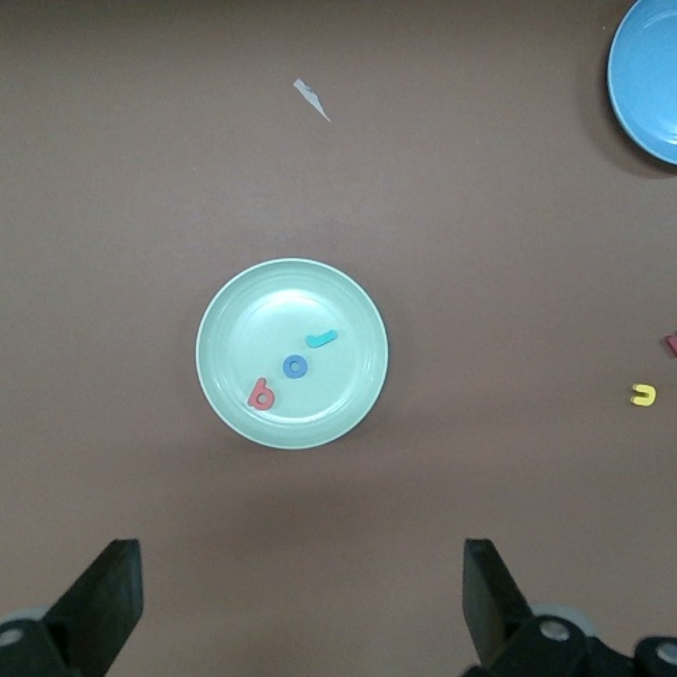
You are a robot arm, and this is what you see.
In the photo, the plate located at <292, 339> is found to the left of the gripper.
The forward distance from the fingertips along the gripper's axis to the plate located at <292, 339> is 42.3 cm.
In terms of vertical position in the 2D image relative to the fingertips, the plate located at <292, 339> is further up.
